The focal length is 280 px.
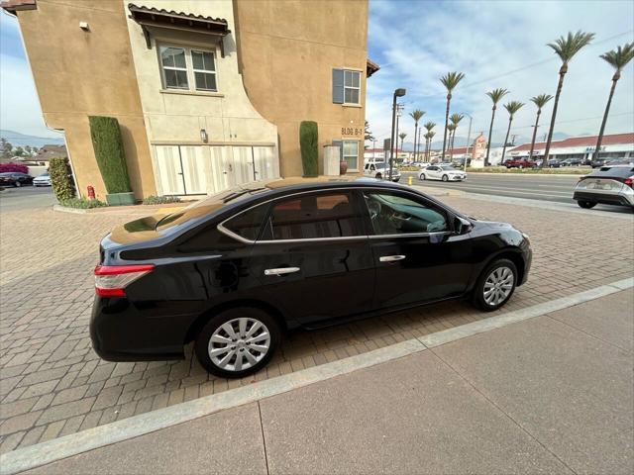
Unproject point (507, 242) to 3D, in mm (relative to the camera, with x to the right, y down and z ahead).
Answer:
(2208, 63, 3281)

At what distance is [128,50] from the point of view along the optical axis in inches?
403

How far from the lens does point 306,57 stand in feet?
40.5

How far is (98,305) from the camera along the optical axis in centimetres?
205

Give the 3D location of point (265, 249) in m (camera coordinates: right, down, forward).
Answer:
(-0.42, 0.10, 2.31)

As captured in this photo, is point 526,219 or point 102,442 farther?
point 526,219

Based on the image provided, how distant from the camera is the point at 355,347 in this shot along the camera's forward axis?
2.84m

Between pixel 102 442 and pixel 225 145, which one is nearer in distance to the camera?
pixel 102 442

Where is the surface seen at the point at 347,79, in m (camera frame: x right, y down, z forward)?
(1.42, -7.40, 13.27)

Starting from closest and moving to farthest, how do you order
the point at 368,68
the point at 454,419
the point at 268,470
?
the point at 268,470
the point at 454,419
the point at 368,68

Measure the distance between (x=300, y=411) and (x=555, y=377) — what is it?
2.17 m

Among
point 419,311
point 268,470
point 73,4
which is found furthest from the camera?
point 73,4

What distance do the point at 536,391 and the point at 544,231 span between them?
21.2 feet

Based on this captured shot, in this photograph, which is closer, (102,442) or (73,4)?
(102,442)

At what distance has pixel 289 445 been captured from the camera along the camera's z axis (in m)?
1.88

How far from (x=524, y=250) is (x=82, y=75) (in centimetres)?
1388

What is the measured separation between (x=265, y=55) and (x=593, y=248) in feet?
41.2

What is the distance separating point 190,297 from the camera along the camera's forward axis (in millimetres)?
2137

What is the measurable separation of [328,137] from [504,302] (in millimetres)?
11540

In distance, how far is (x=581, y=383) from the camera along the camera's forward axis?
2.35m

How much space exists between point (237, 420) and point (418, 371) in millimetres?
1553

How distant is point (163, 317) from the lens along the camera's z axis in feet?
6.97

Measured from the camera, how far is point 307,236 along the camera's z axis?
2469mm
